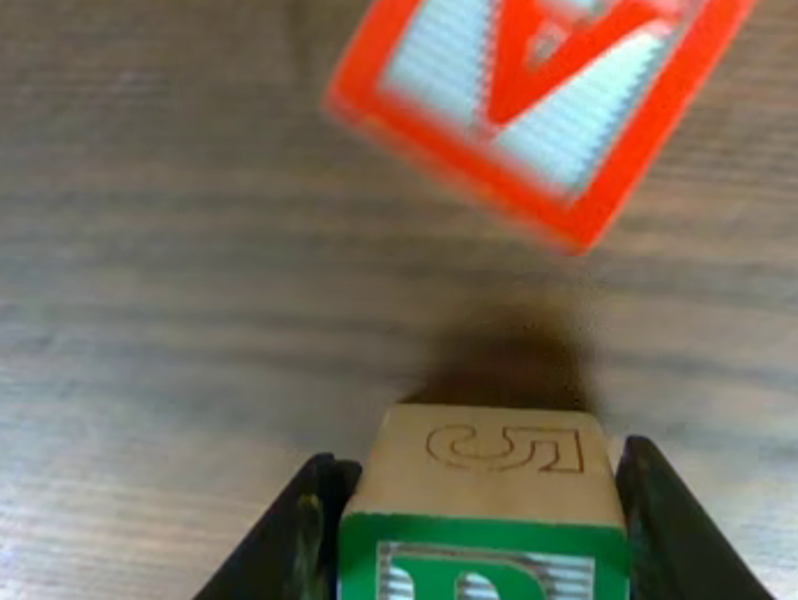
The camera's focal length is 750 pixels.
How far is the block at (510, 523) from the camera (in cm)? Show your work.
Physical size ~ 2.9 cm
Opposite edges: (342, 523), (623, 523)
Apparent size = 623 - 342 = 281 px
Distance from the camera = focal length * physical size / apparent size = 750 * 2.9 / 281 = 7.7 cm
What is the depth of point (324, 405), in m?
0.111
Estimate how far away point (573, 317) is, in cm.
10.7
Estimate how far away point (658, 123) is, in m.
0.073
